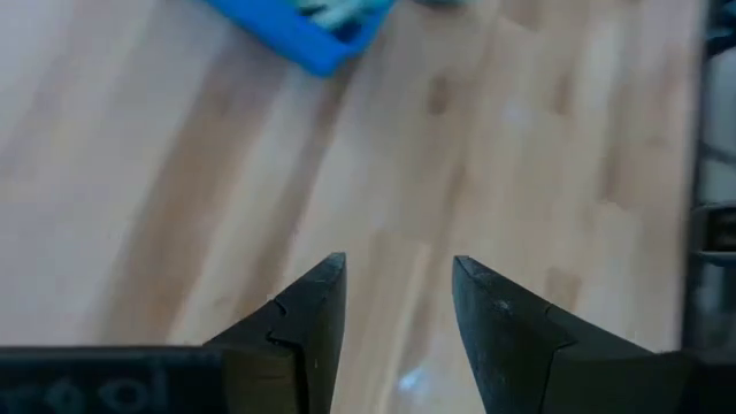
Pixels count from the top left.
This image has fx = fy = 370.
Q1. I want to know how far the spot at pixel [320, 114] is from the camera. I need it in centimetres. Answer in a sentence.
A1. The range from the camera to the spot at pixel [320, 114] is 25.1 centimeters.

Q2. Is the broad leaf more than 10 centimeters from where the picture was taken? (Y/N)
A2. I can't see the broad leaf here.

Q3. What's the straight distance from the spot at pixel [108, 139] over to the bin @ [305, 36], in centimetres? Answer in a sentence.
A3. From the spot at pixel [108, 139] to the bin @ [305, 36] it is 12.7 centimeters.

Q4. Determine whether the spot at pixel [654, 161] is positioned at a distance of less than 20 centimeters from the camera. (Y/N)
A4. N

